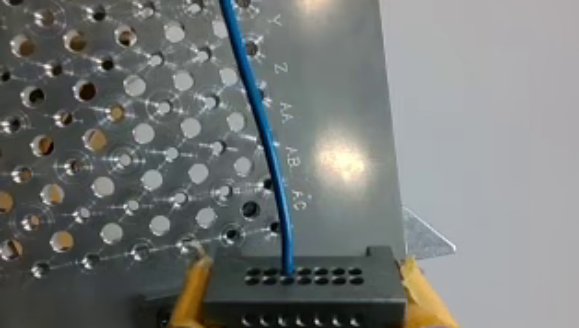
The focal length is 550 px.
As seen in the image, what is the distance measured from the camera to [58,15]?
229mm

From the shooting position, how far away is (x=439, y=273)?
0.958 ft

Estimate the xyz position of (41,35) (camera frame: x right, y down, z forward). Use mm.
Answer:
(-99, -51, 228)

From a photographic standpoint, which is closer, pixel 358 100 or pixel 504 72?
pixel 358 100

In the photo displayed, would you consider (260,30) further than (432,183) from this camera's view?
No

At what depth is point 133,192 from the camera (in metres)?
0.24

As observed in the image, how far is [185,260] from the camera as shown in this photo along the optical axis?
243 millimetres

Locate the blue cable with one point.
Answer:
(259,104)

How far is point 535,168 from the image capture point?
30.4cm

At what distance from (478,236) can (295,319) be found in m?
0.21

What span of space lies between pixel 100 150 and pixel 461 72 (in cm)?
18.2

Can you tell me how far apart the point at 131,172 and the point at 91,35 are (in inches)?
2.26

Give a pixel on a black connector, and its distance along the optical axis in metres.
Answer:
[305,284], 0.115 metres

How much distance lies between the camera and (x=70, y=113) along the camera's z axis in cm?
23.2

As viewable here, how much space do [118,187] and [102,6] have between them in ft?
0.24

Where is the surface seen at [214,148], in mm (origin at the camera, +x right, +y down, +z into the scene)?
(-33, -7, 246)

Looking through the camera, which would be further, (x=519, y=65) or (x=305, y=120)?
(x=519, y=65)

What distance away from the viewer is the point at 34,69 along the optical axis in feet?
0.75

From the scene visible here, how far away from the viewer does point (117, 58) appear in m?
0.23
